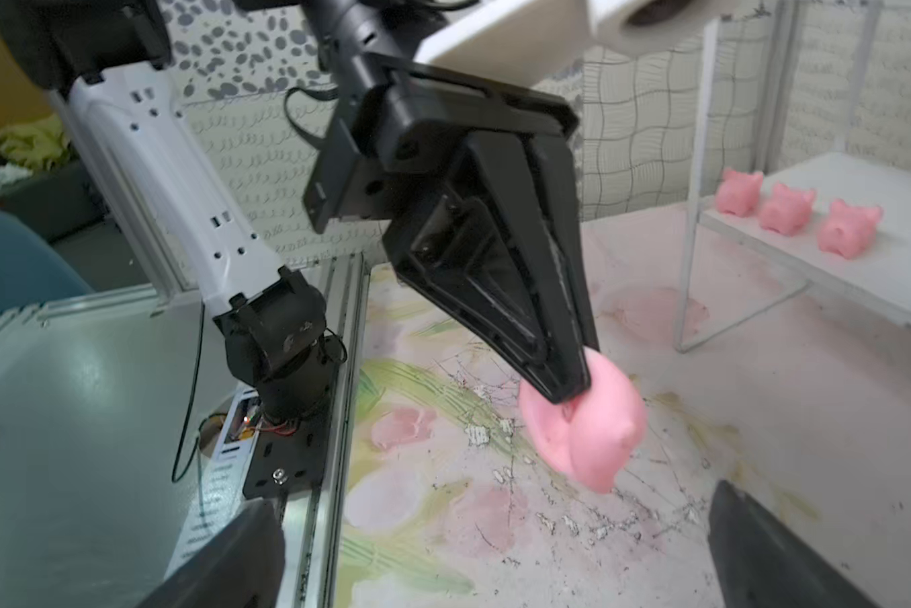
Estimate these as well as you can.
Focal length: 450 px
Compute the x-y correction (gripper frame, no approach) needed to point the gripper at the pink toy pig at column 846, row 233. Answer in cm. 25.0 cm to the right, then 3.8 cm down
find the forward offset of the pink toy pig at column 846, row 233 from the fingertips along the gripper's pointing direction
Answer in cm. 23.6 cm
